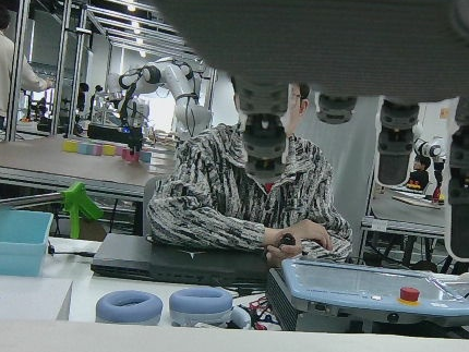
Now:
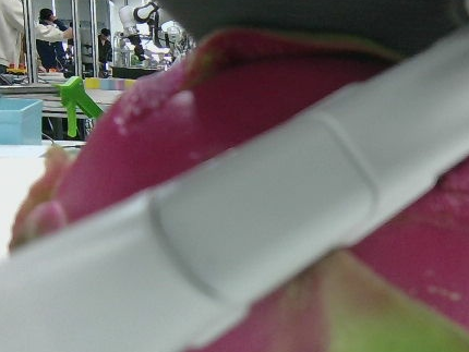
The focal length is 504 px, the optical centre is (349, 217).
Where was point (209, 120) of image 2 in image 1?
out of view
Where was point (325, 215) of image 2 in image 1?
out of view
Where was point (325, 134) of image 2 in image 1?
out of view
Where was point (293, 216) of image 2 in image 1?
out of view
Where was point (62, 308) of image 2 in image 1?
out of view
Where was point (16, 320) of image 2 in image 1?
out of view
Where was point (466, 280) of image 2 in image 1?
out of view
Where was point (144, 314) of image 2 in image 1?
out of view
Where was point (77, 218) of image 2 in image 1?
out of view
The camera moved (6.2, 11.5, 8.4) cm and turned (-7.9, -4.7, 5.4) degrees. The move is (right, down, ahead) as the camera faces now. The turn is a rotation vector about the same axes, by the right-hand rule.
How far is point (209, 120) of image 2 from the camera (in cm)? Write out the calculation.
Match in image 1: out of view, so can't triangulate
Depth by eye ~ 9.6 cm
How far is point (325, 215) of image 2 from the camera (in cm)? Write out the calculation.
Match in image 1: out of view, so can't triangulate
Depth by eye ~ 7.3 cm
